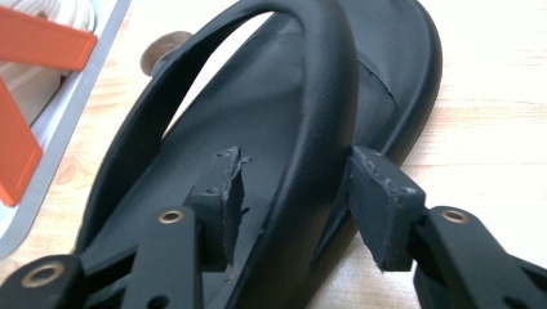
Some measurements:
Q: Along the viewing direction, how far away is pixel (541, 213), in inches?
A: Roughly 4.6in
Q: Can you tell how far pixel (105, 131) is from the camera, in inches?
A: Roughly 7.7in
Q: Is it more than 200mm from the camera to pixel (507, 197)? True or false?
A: False
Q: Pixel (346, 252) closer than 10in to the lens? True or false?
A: True
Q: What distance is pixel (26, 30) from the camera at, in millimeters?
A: Roughly 178mm
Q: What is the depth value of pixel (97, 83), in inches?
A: Roughly 8.8in
